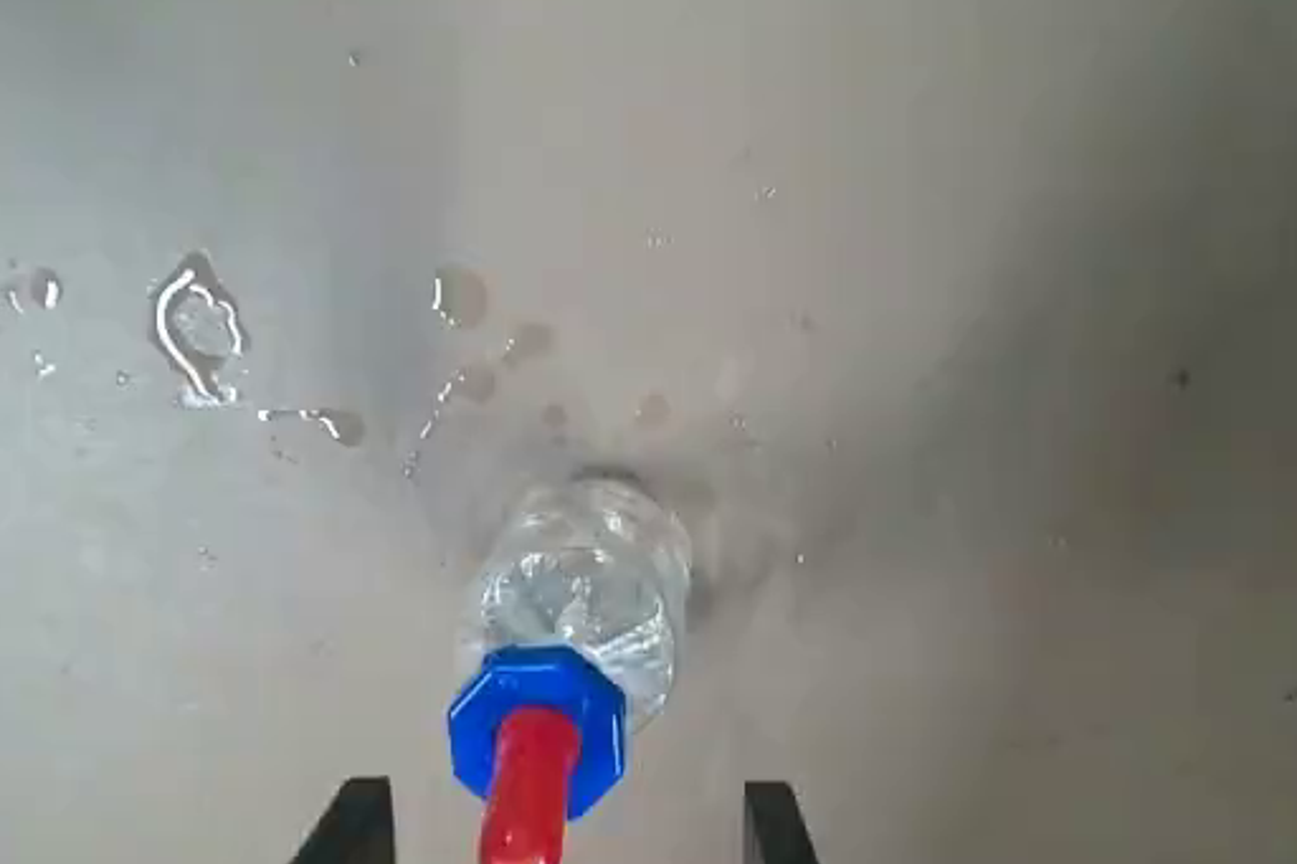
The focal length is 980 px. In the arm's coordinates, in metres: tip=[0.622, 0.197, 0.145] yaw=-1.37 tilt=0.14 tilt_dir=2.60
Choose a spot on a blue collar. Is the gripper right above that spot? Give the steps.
Blue collar: pixel (573, 695)
Spot straight below the gripper: (600, 715)
Offset right in the picture ≈ -0.005 m
Offset up in the picture ≈ 0.004 m
Picture right, in the arm's axes = (cos(yaw), sin(yaw)) = (cos(-1.37), sin(-1.37)) = (0.199, -0.980)
Picture up, in the arm's axes = (-sin(yaw), cos(yaw)) = (0.980, 0.199)
Move = offset right · picture right + offset up · picture up = -0.005 · (0.199, -0.980) + 0.004 · (0.980, 0.199) = (0.003, 0.006) m
New position = tip + move = (0.622, 0.197) + (0.003, 0.006) = (0.625, 0.203) m
Length of the move = √(0.003² + 0.006²) = 0.007 m
Lined up (within 0.02 m)? 0.007 < 0.02, so yes
